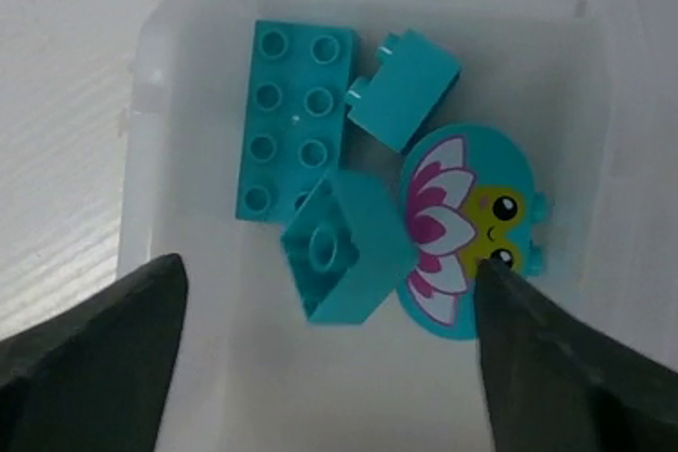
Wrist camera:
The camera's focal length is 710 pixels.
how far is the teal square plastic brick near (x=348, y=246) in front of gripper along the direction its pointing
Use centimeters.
2.7 cm

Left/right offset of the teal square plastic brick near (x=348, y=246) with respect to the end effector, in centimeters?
right 0.4 cm

